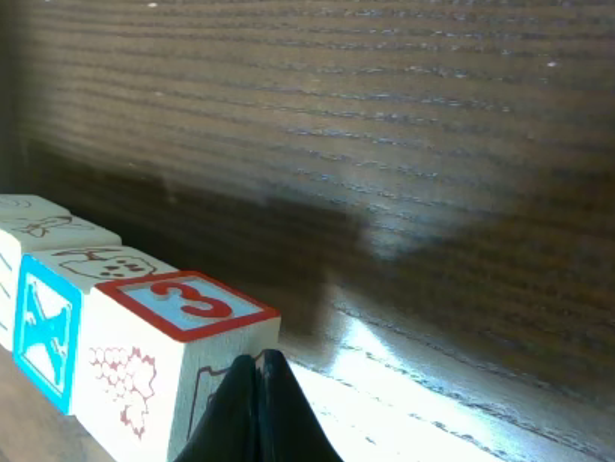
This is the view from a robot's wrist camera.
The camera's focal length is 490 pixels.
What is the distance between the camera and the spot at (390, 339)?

118 mm

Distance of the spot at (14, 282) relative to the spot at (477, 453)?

116 mm

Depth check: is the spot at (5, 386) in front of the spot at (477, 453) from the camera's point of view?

no

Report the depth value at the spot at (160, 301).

99 mm

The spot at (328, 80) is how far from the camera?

119 mm

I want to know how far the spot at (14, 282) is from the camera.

115 mm

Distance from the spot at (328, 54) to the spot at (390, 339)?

69 mm

